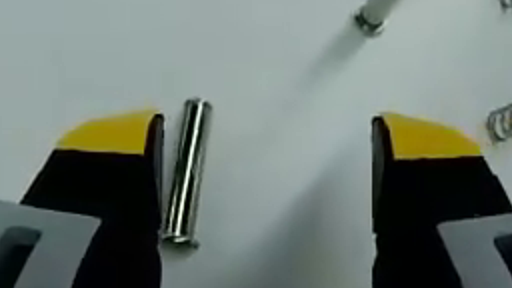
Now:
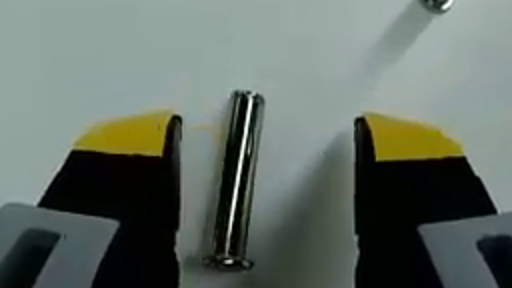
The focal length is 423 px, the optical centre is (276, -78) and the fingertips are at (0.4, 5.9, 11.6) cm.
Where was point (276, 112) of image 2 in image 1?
[223, 119]
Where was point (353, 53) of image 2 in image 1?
[297, 68]
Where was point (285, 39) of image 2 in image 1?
[235, 56]
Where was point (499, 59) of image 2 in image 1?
[430, 75]
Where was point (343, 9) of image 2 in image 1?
[287, 31]
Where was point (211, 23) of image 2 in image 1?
[172, 42]
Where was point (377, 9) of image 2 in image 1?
[318, 29]
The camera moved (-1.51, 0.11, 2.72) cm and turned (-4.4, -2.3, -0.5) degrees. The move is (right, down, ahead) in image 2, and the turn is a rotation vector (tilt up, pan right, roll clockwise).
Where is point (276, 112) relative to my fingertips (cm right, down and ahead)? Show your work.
Same point in image 1: (223, 119)
Lens distortion: too large to triangulate
Depth by eye ≈ 13.6 cm
Right of the camera ≈ 0.0 cm
Down from the camera ≈ 6.6 cm
From the fingertips = (right, down, depth) − fingertips = (0.0, 6.6, 13.6) − (0.4, 5.9, 11.6) = (-0.4, 0.7, 2.0) cm
Between the fingers? no
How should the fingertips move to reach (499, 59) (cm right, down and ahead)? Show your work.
Same point in image 1: (430, 75)
Lens distortion: too large to triangulate
Depth by eye ≈ 15.6 cm
Right of the camera ≈ 9.5 cm
Down from the camera ≈ 5.8 cm
From the fingertips = (right, down, depth) − fingertips = (9.5, 5.8, 15.6) − (0.4, 5.9, 11.6) = (9.1, -0.1, 4.0) cm
Between the fingers? no
